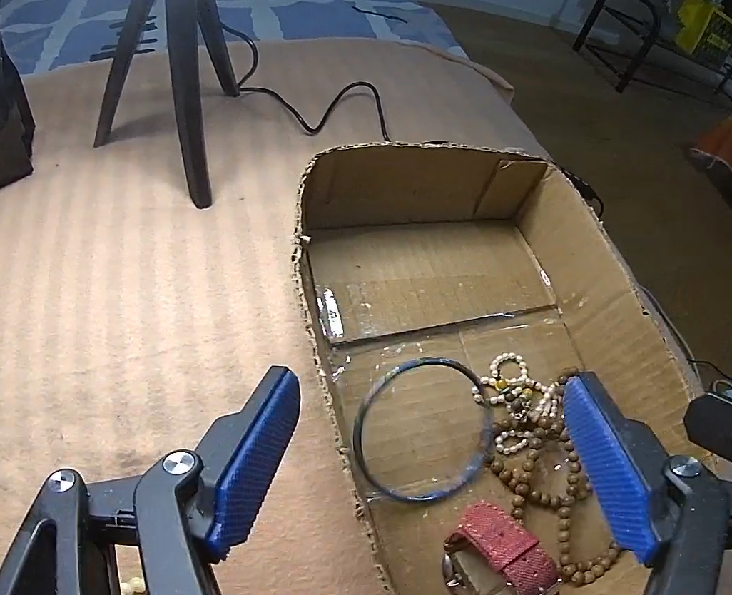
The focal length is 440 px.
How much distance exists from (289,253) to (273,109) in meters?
0.15

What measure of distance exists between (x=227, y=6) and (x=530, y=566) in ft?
2.13

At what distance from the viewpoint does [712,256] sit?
0.91m

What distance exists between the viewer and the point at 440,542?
0.18 metres

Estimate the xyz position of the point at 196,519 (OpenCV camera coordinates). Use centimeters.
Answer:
(-3.2, 4.1, 7.0)

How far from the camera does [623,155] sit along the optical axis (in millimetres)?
1084

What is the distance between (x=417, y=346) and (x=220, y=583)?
163 millimetres

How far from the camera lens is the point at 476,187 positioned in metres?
0.28

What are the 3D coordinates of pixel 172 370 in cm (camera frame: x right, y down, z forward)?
(-10.3, 4.0, 21.5)

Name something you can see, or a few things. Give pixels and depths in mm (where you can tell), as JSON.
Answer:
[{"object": "red-strapped watch", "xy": [501, 557], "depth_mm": 135}, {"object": "dark bangle", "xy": [423, 429]}, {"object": "cardboard box", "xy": [312, 311], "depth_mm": 188}, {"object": "tan blanket", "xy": [70, 311], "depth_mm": 217}]

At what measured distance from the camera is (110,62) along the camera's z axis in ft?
1.13

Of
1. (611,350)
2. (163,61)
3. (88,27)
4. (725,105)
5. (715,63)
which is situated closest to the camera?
(611,350)

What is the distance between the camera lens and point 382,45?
44.7cm

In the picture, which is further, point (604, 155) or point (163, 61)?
point (604, 155)

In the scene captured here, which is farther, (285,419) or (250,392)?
(250,392)

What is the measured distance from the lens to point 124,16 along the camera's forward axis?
43.5 cm

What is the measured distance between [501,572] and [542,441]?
101 mm

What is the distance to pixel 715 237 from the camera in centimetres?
96.0
